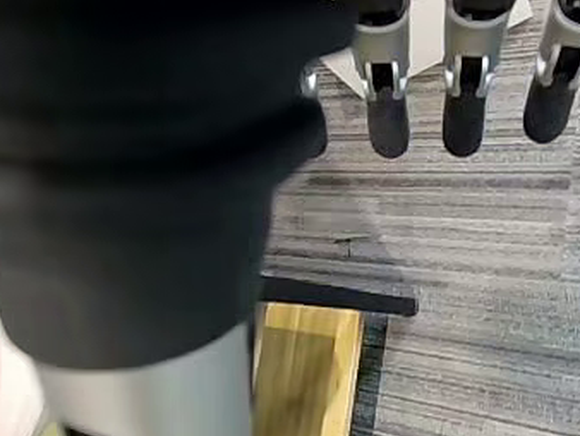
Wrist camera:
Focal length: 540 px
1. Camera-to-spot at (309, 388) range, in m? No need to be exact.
The estimated depth of the spot at (309, 388) from the camera is 0.59 m.
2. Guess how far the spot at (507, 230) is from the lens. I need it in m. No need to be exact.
By my estimate, the spot at (507, 230) is 0.61 m from the camera.
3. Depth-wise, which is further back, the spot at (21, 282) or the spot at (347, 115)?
In terms of distance to the camera, between the spot at (21, 282) and the spot at (347, 115) the larger belongs to the spot at (347, 115).
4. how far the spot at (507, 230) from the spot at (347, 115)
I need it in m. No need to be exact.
The vector from the spot at (507, 230) to the spot at (347, 115) has a length of 0.28 m.
